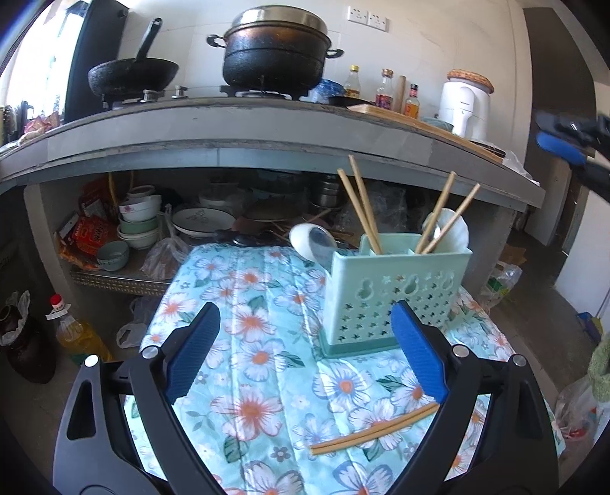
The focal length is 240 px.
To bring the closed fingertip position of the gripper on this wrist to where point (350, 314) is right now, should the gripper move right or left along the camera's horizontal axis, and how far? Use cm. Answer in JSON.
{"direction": "right", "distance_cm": 4.7}

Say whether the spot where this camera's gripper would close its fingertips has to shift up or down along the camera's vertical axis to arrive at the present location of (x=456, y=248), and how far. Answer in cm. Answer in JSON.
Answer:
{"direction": "up", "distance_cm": 2.7}

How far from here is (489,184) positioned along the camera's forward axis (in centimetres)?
41.3

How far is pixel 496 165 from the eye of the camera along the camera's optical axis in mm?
395

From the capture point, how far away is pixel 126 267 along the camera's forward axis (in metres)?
0.512

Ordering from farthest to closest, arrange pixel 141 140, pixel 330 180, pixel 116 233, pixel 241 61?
pixel 330 180 → pixel 116 233 → pixel 241 61 → pixel 141 140

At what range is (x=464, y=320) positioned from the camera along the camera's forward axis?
32.9 centimetres

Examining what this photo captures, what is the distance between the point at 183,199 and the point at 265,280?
697 mm

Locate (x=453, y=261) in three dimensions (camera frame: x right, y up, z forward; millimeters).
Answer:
(172, -22, 237)

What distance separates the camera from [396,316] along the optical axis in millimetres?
102

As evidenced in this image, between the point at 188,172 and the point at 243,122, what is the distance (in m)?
0.657

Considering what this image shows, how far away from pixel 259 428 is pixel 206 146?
369mm

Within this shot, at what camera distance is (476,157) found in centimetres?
37.8

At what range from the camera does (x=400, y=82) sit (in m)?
0.746

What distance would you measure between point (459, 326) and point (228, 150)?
0.489 metres

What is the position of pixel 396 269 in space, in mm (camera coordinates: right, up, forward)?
(92, -28, 226)

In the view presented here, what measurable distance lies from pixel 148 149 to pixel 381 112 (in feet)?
1.298

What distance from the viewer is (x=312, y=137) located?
32.8 centimetres

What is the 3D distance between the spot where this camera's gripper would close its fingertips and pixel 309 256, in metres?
0.127

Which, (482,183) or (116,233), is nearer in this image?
(482,183)

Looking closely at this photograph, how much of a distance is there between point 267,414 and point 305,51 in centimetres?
64.2

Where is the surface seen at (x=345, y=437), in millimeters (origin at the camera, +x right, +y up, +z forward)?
(38, -189, 166)

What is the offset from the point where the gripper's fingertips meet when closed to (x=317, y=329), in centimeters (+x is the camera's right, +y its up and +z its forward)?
(1.5, -8.4, 17.2)

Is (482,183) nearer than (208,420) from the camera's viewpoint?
No

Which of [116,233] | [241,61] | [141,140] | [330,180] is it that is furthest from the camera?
[330,180]

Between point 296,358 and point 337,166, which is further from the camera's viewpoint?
point 337,166

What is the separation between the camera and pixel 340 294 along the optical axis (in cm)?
22.9
